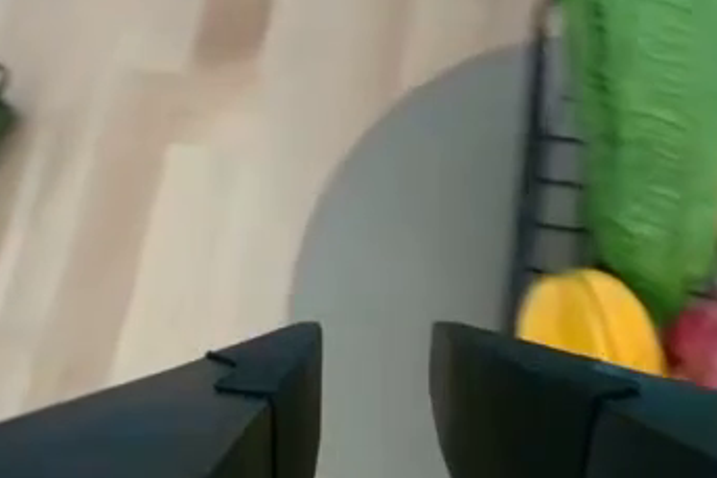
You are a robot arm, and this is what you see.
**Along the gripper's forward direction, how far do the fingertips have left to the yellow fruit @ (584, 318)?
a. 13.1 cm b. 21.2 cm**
b

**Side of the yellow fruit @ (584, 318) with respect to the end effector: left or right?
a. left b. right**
b

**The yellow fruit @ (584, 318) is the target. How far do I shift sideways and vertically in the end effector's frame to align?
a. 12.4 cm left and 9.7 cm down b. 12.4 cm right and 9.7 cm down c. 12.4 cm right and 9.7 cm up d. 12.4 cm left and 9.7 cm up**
b

